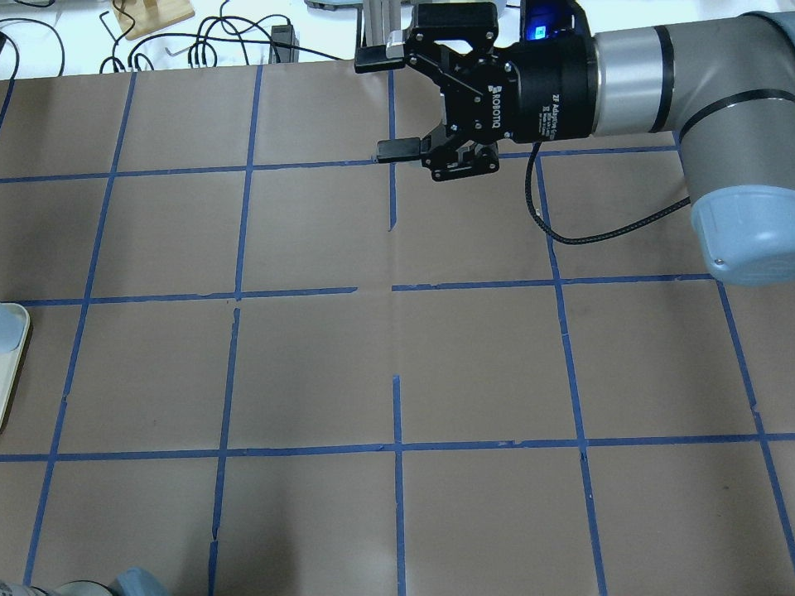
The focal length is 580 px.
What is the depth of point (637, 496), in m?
0.744
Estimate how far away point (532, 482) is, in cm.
76.1
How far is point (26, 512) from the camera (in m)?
0.775
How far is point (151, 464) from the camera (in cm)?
79.4
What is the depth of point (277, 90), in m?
1.060
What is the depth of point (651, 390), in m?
0.799
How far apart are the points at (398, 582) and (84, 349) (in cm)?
56.3
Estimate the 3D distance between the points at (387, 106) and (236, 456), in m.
0.644
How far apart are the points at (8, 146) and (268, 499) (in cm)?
80.0
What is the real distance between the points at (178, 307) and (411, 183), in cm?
42.1
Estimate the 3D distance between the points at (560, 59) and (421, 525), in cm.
57.3
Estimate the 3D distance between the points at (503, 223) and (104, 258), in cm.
64.4
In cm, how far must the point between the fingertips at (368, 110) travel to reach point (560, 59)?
15.0
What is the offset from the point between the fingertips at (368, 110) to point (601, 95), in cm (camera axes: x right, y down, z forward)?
16.7, 0.8, -5.8
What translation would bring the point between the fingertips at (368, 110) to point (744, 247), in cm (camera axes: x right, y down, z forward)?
23.2, 12.2, -11.6
